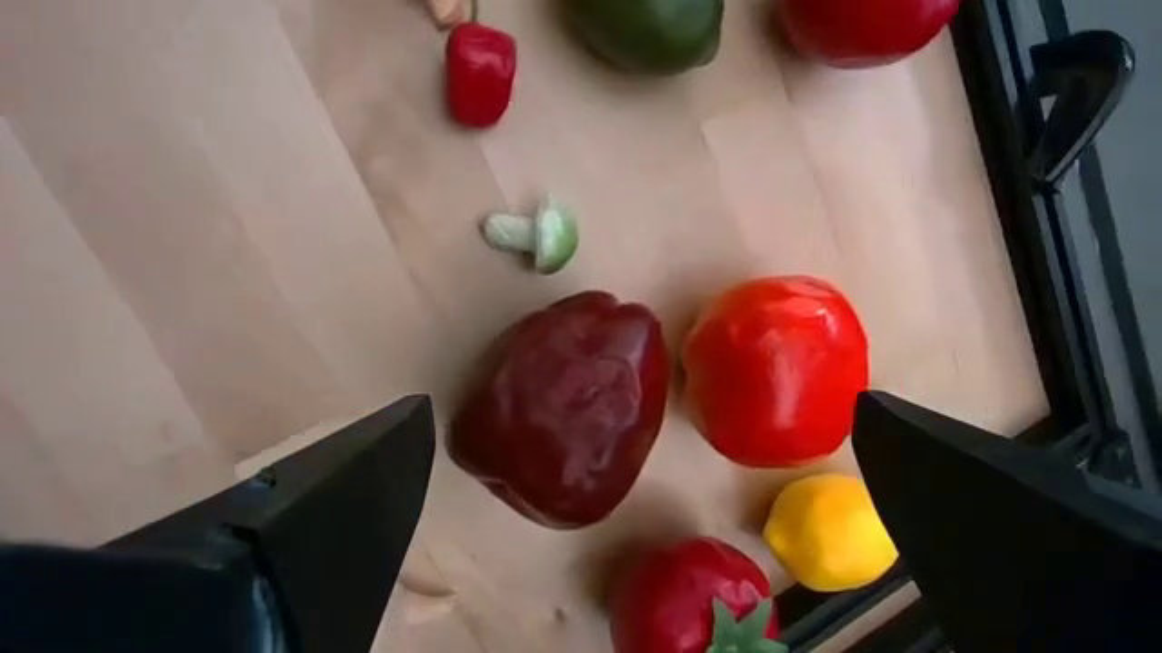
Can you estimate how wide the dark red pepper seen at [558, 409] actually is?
6.2 centimeters.
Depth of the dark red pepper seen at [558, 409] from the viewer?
19.1 centimeters.
